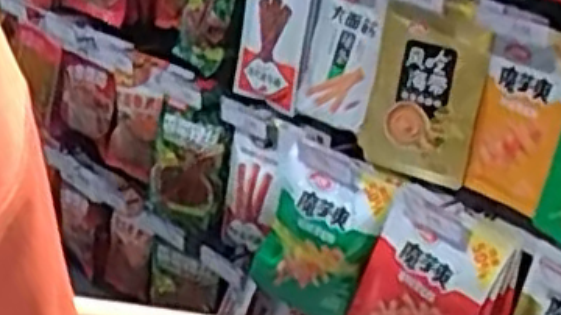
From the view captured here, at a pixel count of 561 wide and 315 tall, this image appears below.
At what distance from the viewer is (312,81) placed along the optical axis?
1498 millimetres

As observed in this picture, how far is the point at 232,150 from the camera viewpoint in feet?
5.41

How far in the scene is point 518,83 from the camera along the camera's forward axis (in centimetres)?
126.8

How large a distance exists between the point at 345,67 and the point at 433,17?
0.609 feet

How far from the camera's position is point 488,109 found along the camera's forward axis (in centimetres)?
130.2

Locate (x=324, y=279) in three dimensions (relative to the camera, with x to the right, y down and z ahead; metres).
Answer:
(0.073, 0.202, 1.525)

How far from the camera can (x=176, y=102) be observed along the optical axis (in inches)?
68.02

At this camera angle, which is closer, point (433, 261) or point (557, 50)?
point (557, 50)

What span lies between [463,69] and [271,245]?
490mm

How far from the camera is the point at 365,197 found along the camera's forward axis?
1.47m

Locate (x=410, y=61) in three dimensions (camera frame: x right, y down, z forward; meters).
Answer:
(0.192, -0.141, 1.372)

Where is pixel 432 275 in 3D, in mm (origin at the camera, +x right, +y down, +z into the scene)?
(226, 175, 1379)

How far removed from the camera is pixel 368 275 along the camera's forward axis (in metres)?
1.47

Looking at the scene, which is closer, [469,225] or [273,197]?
[469,225]

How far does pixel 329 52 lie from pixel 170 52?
383 millimetres

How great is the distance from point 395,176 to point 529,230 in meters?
0.21

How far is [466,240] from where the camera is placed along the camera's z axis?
1.38m

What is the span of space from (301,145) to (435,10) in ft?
1.10

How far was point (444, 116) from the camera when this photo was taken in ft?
4.42

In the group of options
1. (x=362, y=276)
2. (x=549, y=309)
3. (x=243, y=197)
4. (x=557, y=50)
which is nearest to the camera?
(x=557, y=50)

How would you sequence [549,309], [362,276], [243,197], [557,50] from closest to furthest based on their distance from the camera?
[557,50] < [549,309] < [362,276] < [243,197]

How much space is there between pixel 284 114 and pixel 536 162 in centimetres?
43.1

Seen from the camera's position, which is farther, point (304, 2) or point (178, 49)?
point (178, 49)
